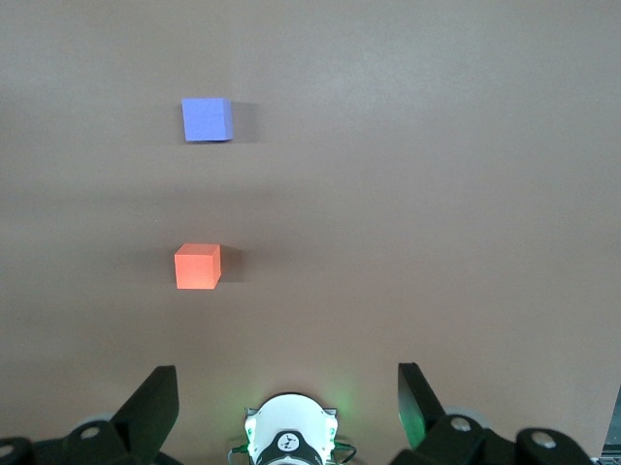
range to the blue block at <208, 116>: 54.8 centimetres
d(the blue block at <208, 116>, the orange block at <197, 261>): 22.9 centimetres
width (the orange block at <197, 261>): 7.0 centimetres
